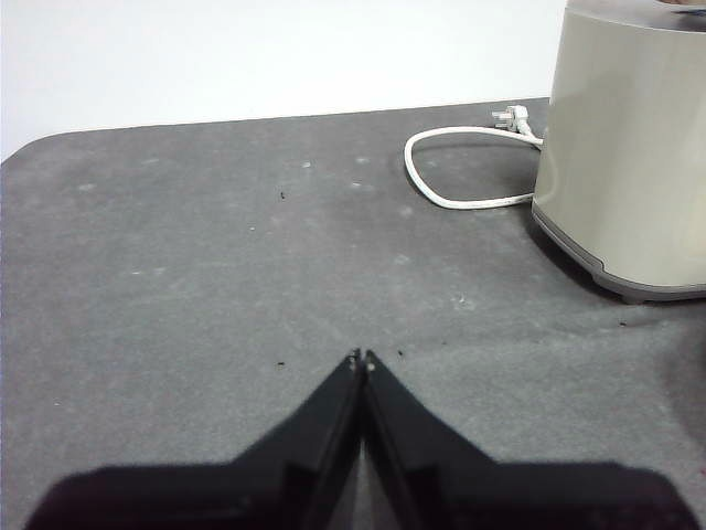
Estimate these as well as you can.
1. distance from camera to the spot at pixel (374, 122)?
That's 70.6 cm.
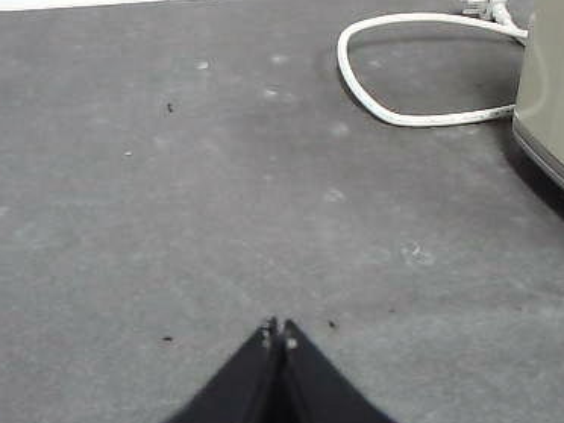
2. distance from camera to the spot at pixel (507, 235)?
That's 36.3 cm.
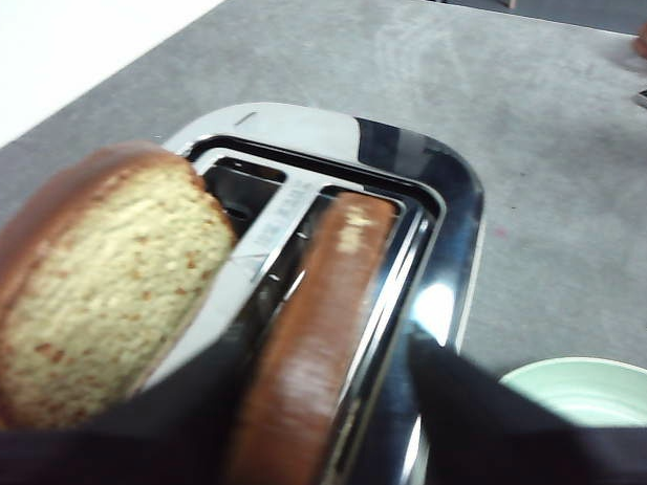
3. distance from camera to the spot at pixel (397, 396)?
That's 14.3 cm.
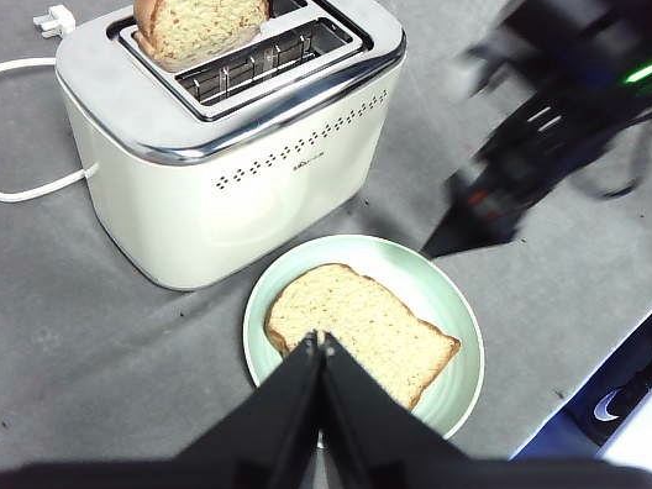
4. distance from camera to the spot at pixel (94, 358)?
That's 44.4 cm.
